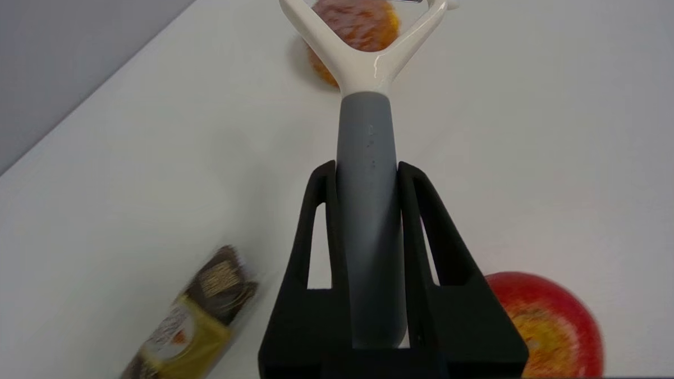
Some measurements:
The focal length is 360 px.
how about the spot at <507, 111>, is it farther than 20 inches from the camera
no

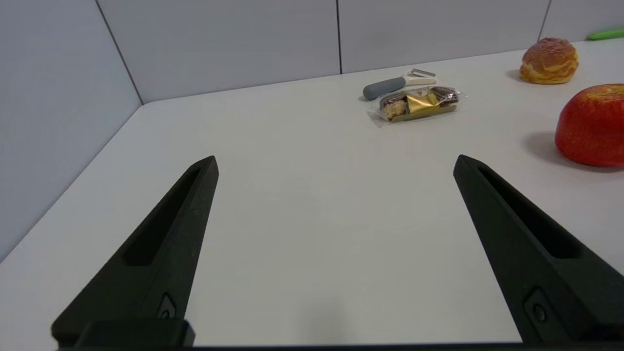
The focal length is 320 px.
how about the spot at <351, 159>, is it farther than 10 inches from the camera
yes

